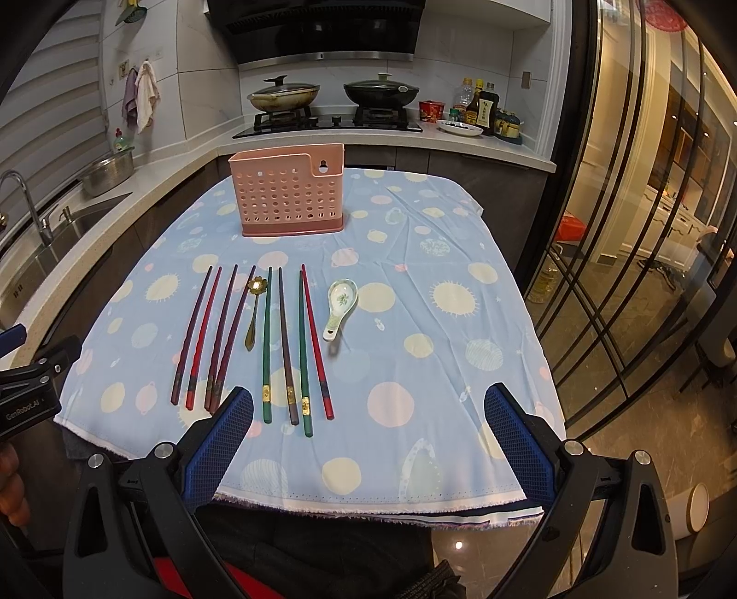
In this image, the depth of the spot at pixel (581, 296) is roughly 84.6 centimeters.
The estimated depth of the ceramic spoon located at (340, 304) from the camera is 35.5 centimeters.
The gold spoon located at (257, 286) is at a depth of 36.3 centimeters.
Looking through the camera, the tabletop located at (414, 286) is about 38.9 centimeters away.
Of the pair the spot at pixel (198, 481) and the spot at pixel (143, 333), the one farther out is the spot at pixel (143, 333).
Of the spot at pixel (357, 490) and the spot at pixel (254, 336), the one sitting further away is the spot at pixel (254, 336).
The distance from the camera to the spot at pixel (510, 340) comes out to 33.0 centimeters.
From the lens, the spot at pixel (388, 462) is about 22.7 centimeters away.
